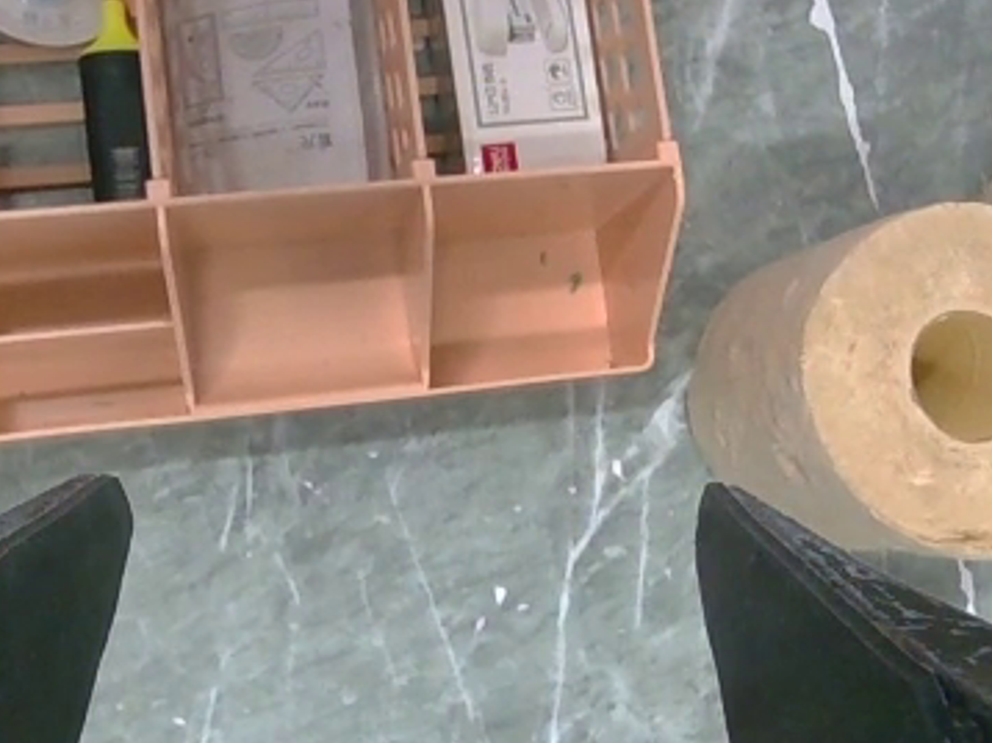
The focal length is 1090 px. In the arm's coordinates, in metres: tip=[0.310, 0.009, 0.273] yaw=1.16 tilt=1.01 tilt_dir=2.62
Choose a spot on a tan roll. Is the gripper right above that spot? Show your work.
Tan roll: at (965, 447)
Where the gripper would land: (342, 518)
Gap right in the picture ≈ 0.187 m
Gap up in the picture ≈ 0.022 m
Picture right, in the arm's axes = (cos(yaw), sin(yaw)) = (cos(1.16), sin(1.16)) = (0.399, 0.917)
Picture up, in the arm's axes = (-sin(yaw), cos(yaw)) = (-0.917, 0.399)
Move = gap right * picture right + gap up * picture up = 0.187 * (0.399, 0.917) + 0.022 * (-0.917, 0.399) = (0.054, 0.180) m
Target = tip + move = (0.310, 0.009) + (0.054, 0.180) = (0.364, 0.189) m
Distance to move = sqrt(0.054^2 + 0.180^2) = 0.188 m
Lined up (within 0.02 m)? 0.188 >= 0.02, so no
